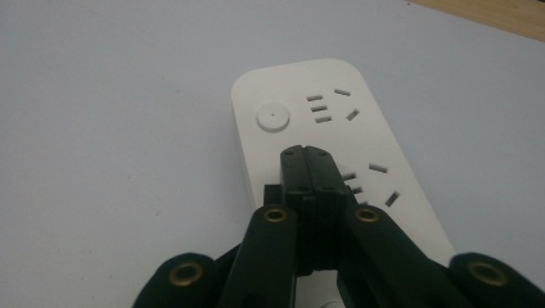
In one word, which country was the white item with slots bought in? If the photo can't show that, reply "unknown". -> Unknown
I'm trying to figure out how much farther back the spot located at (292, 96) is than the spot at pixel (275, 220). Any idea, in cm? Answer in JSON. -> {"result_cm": 6.6}
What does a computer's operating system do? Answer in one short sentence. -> It manages the computer's hardware and lets other programs run on it.
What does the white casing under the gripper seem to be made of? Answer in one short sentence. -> It seems to be made of smooth, hard plastic.
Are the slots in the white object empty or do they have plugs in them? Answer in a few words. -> The visible ones are empty
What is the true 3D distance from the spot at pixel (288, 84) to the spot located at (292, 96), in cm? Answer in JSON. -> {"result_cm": 0.8}
